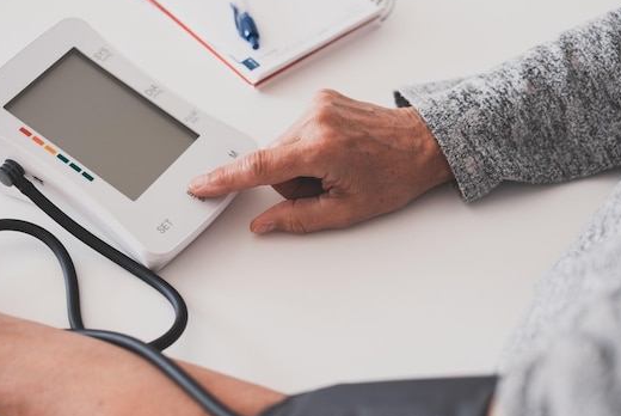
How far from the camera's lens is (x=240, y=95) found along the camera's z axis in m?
0.86

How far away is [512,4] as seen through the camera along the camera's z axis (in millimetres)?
943

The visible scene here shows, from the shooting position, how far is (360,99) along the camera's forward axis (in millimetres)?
864

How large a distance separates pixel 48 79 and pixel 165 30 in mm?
176

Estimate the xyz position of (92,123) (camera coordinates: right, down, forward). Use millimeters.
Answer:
(-200, -77, 757)

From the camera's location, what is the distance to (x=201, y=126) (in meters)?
0.79

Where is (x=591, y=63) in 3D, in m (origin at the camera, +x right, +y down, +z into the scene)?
(0.27, -0.14, 0.80)

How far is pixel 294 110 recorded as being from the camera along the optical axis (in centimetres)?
85

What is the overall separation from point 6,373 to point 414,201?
0.39 metres

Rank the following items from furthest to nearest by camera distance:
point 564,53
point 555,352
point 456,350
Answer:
point 564,53 → point 456,350 → point 555,352

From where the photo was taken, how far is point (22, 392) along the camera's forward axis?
0.62 m

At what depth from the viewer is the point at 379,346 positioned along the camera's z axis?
0.68 m

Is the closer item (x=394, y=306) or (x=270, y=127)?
(x=394, y=306)

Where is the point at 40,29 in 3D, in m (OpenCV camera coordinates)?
(-0.29, -0.19, 0.90)

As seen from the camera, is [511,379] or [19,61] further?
[19,61]

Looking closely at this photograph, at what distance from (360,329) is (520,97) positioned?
280 millimetres

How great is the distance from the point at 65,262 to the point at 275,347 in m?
0.20

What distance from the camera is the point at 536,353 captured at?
42 centimetres

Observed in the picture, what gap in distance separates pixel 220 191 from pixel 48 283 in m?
0.17

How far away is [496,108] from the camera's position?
786 millimetres

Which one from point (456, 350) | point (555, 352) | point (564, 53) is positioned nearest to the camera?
point (555, 352)

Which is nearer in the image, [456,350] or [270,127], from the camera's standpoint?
[456,350]

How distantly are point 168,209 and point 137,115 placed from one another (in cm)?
10
